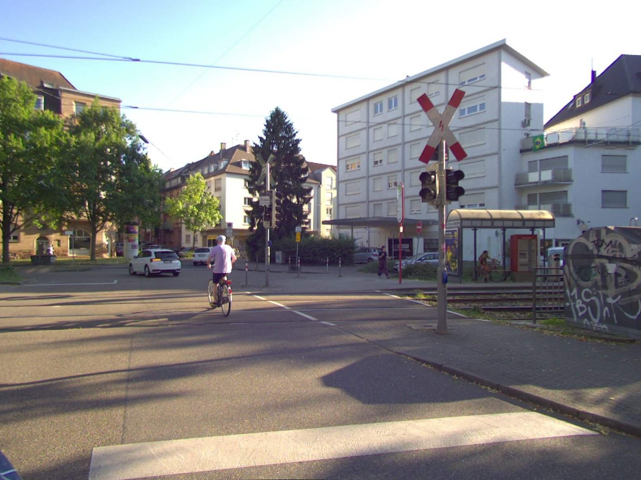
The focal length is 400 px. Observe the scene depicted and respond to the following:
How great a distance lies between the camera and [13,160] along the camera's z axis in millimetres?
30045

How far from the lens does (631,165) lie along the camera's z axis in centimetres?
3618

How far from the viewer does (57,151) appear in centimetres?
3158

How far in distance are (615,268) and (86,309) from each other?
10720 millimetres

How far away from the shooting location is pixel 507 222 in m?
16.6

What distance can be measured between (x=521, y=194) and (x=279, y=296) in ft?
111

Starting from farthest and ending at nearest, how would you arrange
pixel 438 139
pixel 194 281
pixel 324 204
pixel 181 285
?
pixel 324 204 → pixel 194 281 → pixel 181 285 → pixel 438 139

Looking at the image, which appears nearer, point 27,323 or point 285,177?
point 27,323

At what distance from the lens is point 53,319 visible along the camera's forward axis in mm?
7849

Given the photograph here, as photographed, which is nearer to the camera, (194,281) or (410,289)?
(410,289)

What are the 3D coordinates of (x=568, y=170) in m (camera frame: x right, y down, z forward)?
(21.16, -5.82, 35.84)

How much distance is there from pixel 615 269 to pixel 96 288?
14719 millimetres

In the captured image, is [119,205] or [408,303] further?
[119,205]

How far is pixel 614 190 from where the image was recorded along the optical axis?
118 ft

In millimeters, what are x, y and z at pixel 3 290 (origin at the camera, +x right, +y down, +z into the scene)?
(-11417, 1761, 13630)

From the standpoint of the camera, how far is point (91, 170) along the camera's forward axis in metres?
30.2

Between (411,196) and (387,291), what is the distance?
31326 millimetres

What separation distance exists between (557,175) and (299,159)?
22588mm

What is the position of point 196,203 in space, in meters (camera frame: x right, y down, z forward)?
(-18.56, -5.22, 58.31)

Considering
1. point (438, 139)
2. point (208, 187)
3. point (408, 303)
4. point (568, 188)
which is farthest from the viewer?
point (208, 187)

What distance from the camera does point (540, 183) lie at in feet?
119

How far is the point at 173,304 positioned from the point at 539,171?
35545 mm

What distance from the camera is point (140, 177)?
33981 mm
